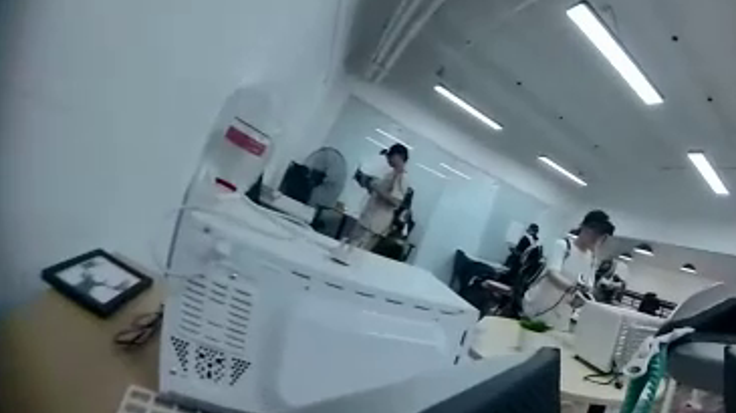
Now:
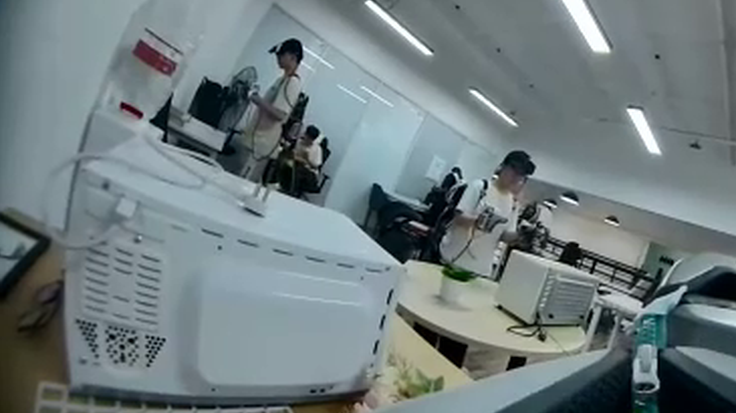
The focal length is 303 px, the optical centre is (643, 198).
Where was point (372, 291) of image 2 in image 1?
[446, 331]
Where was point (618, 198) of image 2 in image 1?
[692, 244]
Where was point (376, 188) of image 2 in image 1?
[459, 253]
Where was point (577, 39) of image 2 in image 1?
[630, 95]
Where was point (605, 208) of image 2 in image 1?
[681, 256]
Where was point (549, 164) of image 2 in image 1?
[624, 219]
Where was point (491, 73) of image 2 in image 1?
[557, 140]
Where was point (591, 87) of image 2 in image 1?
[651, 138]
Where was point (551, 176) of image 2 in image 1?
[627, 231]
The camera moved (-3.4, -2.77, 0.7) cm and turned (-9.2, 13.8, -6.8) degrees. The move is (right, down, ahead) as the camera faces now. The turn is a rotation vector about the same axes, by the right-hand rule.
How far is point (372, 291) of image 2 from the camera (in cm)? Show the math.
Match in image 1: (446, 331)
Lens distortion: too large to triangulate
Estimated depth ≈ 35.1 cm
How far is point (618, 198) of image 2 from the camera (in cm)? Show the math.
Match in image 1: (692, 244)
Lens distortion: small
Without the rotation = (692, 244) rotated by (9.2, -13.8, 6.8) degrees = (616, 196)
Shift in x = 616 − 618 = -2 px, too small to triangulate
Estimated depth ≈ 563.0 cm
